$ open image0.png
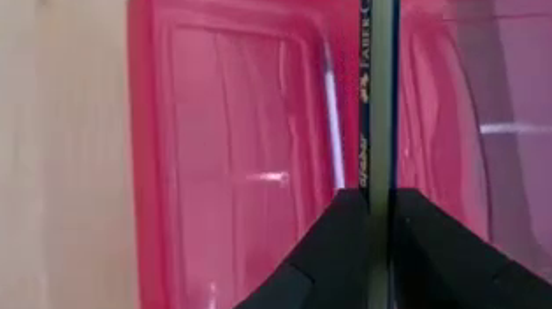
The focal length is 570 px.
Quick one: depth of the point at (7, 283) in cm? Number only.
30.1

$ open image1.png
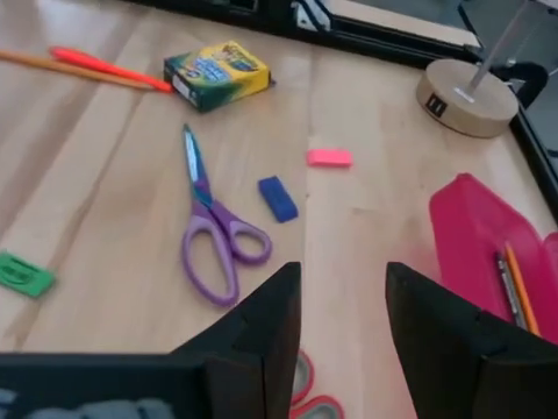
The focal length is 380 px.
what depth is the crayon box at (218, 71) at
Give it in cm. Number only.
43.6

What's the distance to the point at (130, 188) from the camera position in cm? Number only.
34.6

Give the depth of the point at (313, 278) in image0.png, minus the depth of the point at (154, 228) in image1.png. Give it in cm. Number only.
-25.4

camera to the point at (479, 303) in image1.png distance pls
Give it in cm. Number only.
24.2

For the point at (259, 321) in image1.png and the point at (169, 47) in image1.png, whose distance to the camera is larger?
point at (169, 47) in image1.png

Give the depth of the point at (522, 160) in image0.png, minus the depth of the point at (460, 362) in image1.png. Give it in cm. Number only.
27.5

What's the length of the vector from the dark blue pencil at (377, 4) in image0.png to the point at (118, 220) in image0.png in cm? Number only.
24.5

